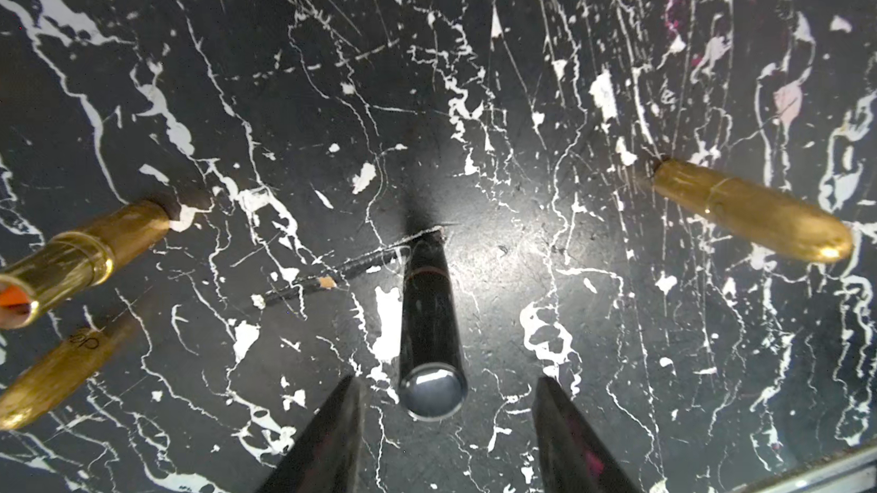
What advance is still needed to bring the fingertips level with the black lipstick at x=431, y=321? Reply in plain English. Looking down the gripper's axis, the fingertips are behind the black lipstick at x=431, y=321 by 0.022 m.
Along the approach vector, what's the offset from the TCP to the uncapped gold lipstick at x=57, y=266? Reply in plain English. Along where the gripper points, the separation between its tips and the uncapped gold lipstick at x=57, y=266 is 0.027 m.
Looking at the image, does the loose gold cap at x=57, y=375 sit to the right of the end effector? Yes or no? no
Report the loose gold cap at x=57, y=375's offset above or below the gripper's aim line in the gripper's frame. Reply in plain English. For the arm to point straight at the loose gold cap at x=57, y=375, its up/down shift in the gripper's own frame is 0.041 m down.
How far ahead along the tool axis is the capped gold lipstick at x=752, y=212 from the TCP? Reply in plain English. Along where the gripper points, the separation between its tips and the capped gold lipstick at x=752, y=212 is 0.046 m.
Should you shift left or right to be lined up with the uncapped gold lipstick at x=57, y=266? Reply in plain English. Relative to the gripper, the uncapped gold lipstick at x=57, y=266 is on the left.
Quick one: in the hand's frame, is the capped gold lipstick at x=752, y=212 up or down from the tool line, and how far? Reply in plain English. The gripper's vertical error to the capped gold lipstick at x=752, y=212, expressed in its own frame, is 0.028 m up.
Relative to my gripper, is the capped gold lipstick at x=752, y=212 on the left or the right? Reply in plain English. Aligning the TCP with the capped gold lipstick at x=752, y=212 requires a shift to the right.
